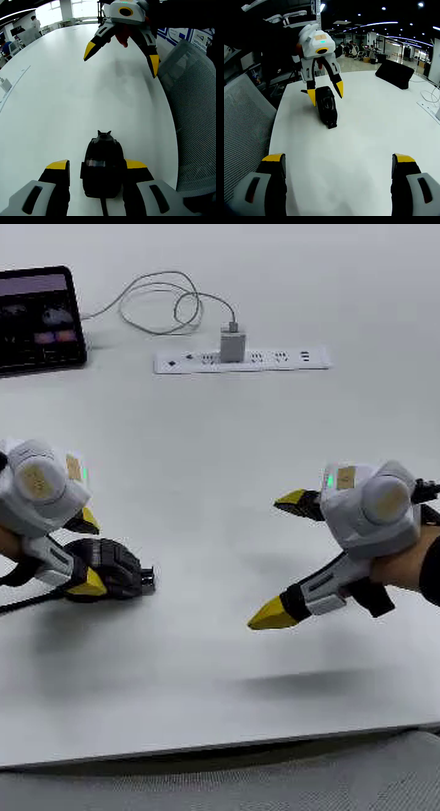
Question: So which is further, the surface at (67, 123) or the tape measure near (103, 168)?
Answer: The surface at (67, 123)

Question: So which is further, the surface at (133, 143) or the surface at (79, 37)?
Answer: The surface at (79, 37)

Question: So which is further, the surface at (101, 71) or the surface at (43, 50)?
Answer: The surface at (43, 50)

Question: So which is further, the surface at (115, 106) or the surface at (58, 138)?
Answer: The surface at (115, 106)

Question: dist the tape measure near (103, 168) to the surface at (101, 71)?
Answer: Approximately 283 mm

